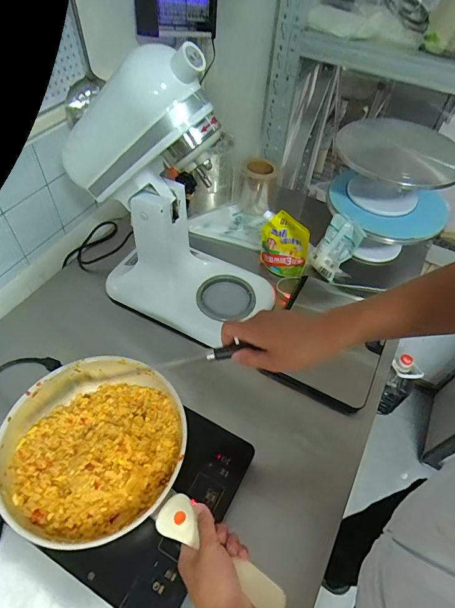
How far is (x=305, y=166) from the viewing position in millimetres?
2042

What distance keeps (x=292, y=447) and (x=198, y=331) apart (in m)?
0.352

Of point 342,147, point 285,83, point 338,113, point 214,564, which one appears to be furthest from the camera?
point 338,113

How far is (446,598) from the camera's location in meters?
0.290

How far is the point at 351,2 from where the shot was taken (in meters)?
1.006

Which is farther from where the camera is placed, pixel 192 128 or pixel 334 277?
pixel 334 277

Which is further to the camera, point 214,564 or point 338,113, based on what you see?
point 338,113

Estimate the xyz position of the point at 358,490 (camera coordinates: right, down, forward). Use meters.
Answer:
(0.513, 0.731, 1.448)

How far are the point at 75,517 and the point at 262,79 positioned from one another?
1.310 meters

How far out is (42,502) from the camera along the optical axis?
1.690ft

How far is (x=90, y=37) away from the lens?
2.410ft

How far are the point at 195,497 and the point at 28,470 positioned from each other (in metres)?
0.248

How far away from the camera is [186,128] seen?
1.853 ft

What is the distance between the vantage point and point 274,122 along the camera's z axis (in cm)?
132.1

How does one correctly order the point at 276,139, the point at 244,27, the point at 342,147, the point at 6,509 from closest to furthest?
the point at 6,509 < the point at 342,147 < the point at 244,27 < the point at 276,139

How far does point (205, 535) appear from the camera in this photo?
43.7 cm

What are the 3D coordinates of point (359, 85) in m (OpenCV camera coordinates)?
(0.690, -1.144, 1.929)

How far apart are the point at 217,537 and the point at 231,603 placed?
0.067 meters

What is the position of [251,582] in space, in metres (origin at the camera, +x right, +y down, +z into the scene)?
(0.027, 0.313, 0.415)

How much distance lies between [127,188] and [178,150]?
157 millimetres

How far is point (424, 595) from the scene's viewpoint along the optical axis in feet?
1.030

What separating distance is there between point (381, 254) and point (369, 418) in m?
0.419

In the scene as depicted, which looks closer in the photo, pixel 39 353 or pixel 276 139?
pixel 39 353
